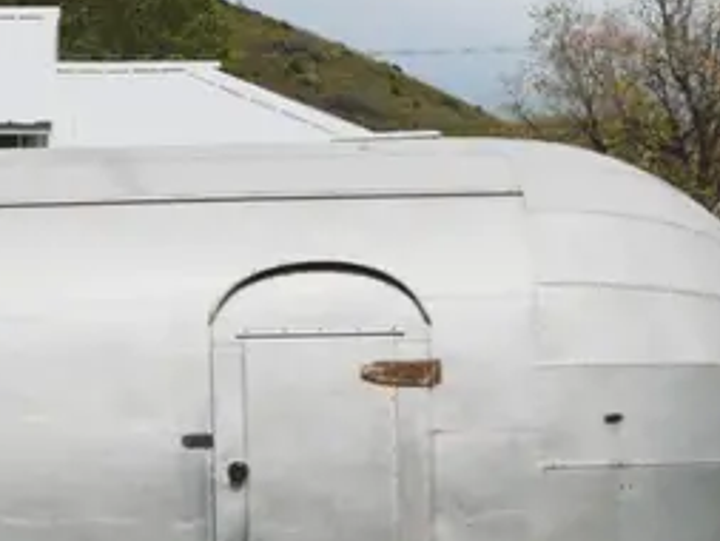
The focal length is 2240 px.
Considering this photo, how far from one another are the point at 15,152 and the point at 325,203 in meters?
1.68

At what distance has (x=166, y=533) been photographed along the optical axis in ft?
32.0

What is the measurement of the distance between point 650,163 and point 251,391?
45870 mm

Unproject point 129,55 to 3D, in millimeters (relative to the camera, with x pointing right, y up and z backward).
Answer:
(-5832, 5437, -56362)

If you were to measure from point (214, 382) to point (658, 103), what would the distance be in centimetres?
4707

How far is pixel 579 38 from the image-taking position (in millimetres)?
57888

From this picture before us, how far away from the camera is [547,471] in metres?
9.91

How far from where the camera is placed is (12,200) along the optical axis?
10.2 meters

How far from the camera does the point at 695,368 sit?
10.3 m

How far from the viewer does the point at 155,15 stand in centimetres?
5695

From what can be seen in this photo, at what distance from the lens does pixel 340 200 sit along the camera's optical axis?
33.5 feet

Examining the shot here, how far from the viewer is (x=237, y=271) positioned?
995cm

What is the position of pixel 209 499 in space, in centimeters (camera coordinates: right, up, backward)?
(-66, -99, -977)

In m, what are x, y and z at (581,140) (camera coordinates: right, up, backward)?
(5.33, 3.13, -54.35)

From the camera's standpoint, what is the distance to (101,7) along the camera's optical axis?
56.7m
